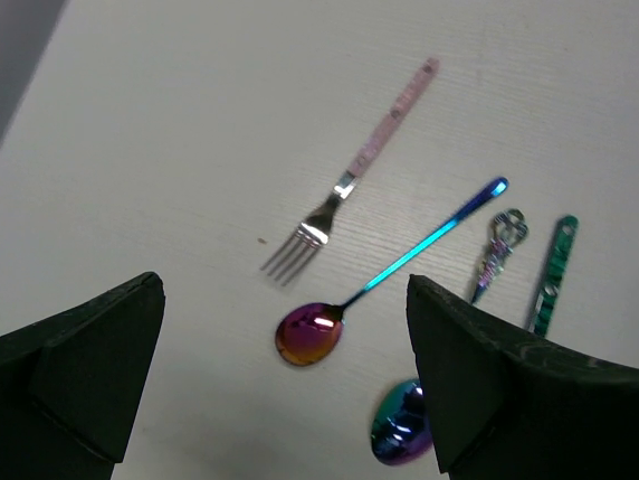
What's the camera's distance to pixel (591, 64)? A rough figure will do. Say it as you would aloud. three hundred forty-five millimetres
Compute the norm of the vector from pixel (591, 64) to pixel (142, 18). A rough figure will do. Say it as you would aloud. three hundred seventy-seven millimetres
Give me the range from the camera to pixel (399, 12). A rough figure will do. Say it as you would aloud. three hundred sixty-four millimetres
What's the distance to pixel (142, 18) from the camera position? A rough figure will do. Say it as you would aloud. three hundred eighty-two millimetres
